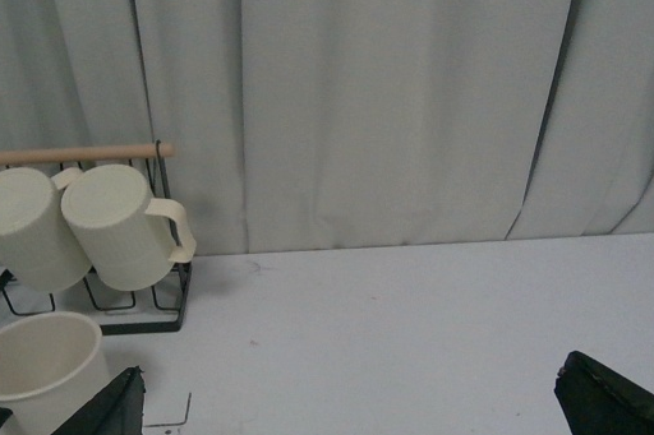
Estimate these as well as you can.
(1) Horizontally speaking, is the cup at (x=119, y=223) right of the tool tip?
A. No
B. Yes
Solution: A
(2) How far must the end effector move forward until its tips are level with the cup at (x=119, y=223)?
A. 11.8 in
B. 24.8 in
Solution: A
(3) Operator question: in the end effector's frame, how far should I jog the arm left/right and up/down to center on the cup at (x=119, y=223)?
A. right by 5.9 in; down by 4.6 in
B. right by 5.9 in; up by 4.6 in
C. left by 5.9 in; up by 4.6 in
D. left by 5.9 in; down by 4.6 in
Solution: D
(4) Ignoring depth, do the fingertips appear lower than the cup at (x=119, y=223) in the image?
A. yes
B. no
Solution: A
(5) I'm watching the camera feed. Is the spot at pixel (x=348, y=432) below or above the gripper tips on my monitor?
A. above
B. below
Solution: B
